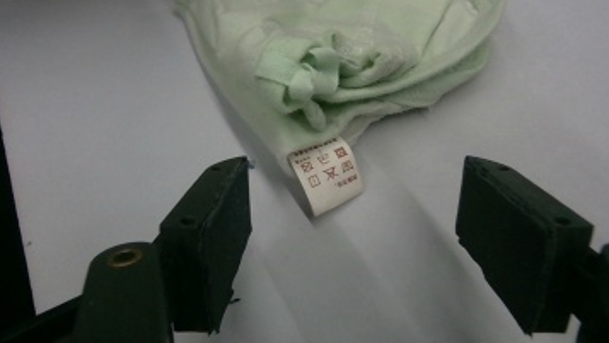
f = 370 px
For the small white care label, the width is 2 cm.
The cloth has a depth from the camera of 12 cm.
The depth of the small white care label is 12 cm.
